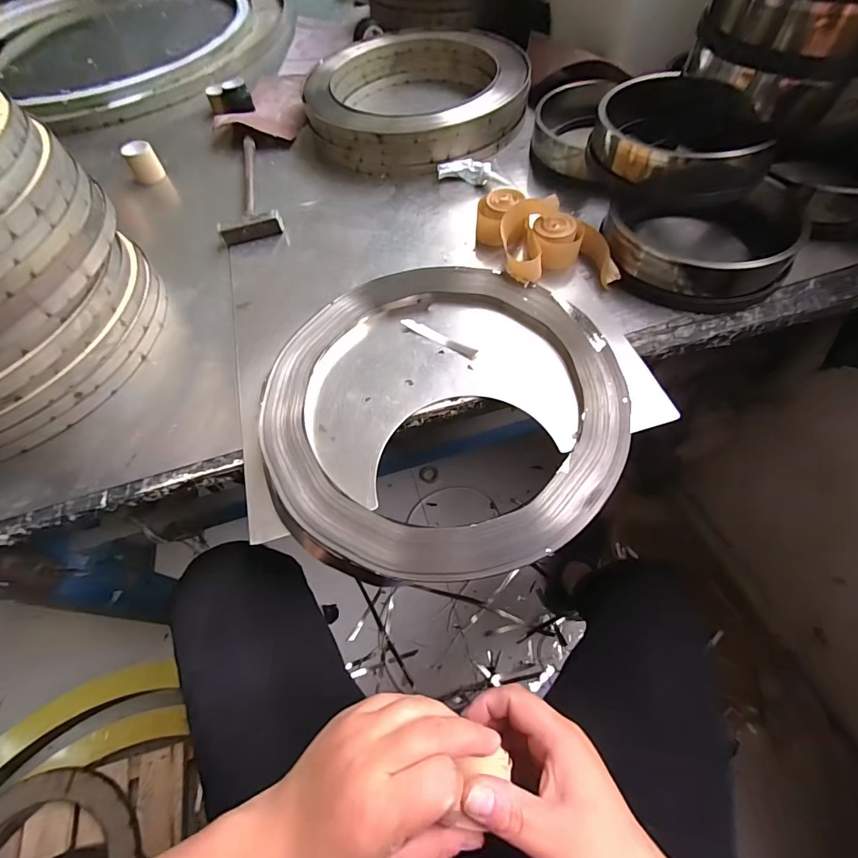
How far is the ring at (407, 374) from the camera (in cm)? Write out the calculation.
Endpoints: (258, 428), (631, 428)
True span ≈ 33.2 cm
Span in the image = 631 - 258 = 373 px
Focal length ≈ 420 px
Distance = focal length * true span / span in the image = 420 * 33.2 / 373 = 37.4 cm
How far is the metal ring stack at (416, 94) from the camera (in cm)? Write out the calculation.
Endpoints: (305, 116), (530, 90)
True span ≈ 33.0 cm
Span in the image = sqrt((530 - 305)^2 + (116 - 90)^2) = 226 px
Distance = focal length * true span / span in the image = 420 * 33.0 / 226 = 61.3 cm
